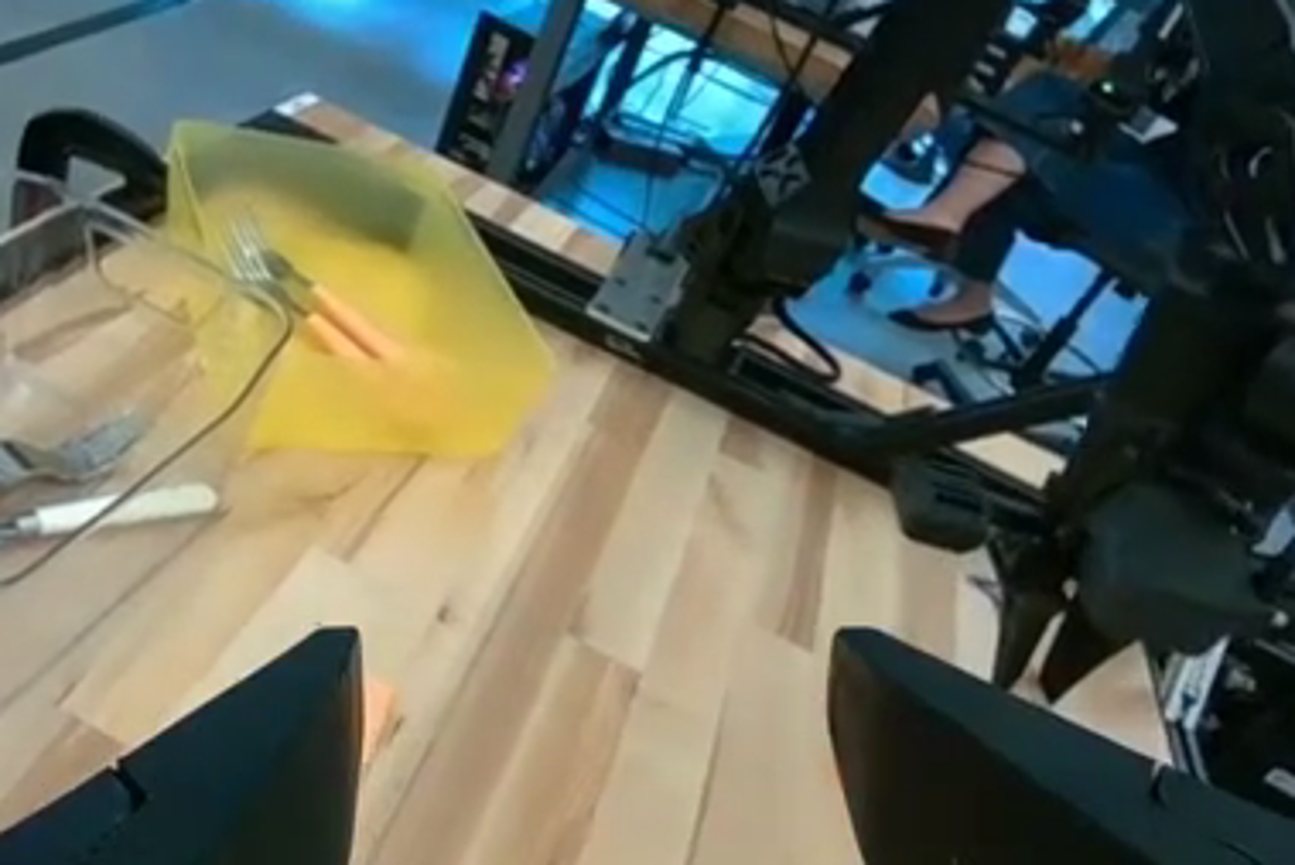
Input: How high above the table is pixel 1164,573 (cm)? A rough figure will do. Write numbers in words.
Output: nineteen centimetres
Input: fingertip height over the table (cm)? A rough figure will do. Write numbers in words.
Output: thirty centimetres
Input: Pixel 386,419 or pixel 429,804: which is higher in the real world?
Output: pixel 386,419
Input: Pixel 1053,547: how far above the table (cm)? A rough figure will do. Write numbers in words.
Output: fifteen centimetres
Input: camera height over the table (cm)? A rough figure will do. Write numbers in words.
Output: thirty-seven centimetres
